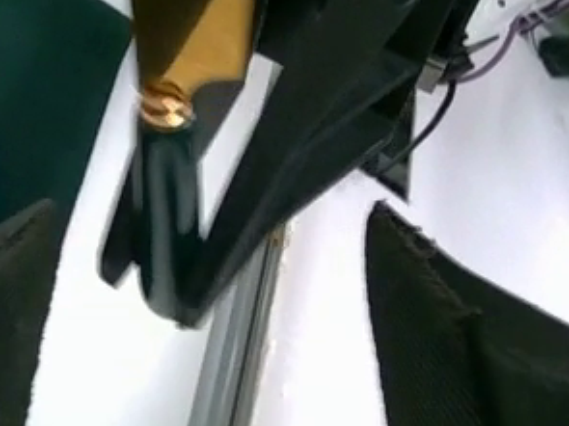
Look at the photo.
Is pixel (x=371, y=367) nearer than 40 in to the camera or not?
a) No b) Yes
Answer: b)
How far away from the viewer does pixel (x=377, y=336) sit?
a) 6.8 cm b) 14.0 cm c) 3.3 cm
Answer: b)
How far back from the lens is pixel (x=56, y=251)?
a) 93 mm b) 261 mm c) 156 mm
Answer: c)
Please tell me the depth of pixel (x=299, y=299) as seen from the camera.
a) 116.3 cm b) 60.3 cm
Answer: b)
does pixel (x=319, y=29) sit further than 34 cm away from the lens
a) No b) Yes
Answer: a)
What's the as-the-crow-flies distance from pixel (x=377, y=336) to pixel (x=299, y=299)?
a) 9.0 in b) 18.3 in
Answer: b)
